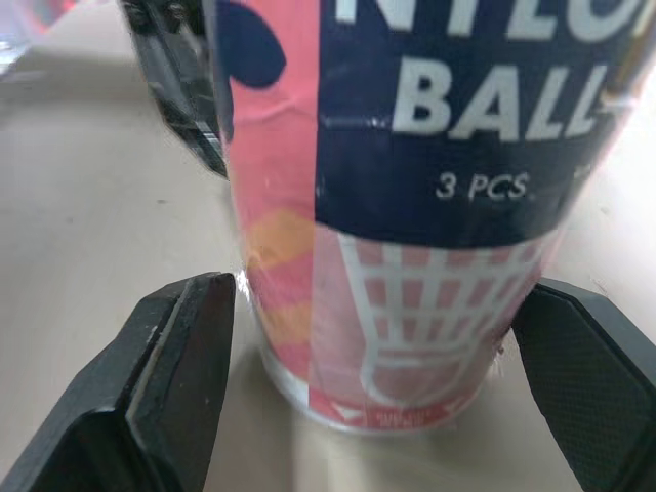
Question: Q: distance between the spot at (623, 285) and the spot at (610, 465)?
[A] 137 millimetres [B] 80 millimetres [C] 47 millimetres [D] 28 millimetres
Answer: [B] 80 millimetres

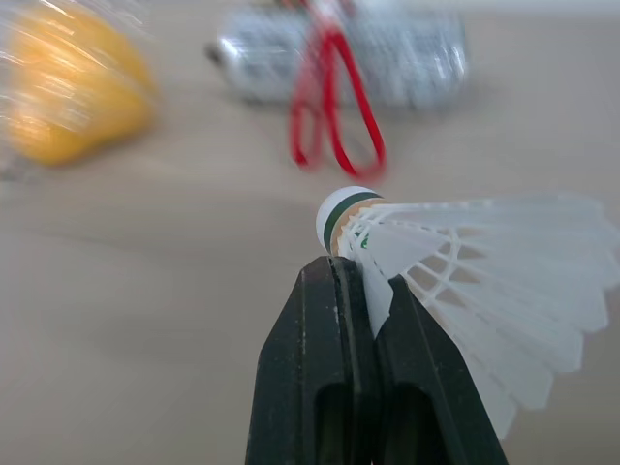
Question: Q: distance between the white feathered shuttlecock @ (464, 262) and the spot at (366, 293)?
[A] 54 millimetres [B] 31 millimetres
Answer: [A] 54 millimetres

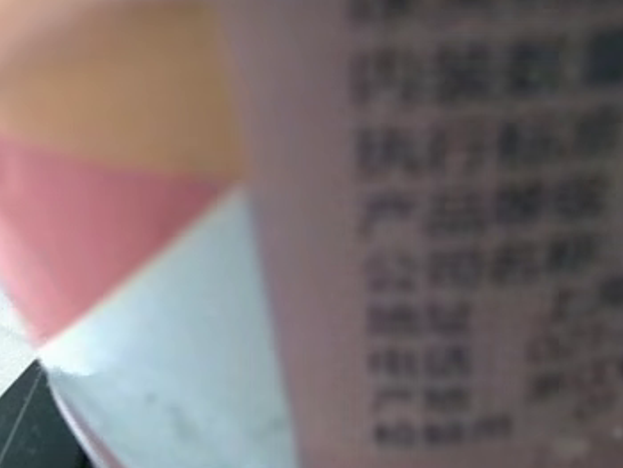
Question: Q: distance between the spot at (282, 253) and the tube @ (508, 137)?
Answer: 16 millimetres

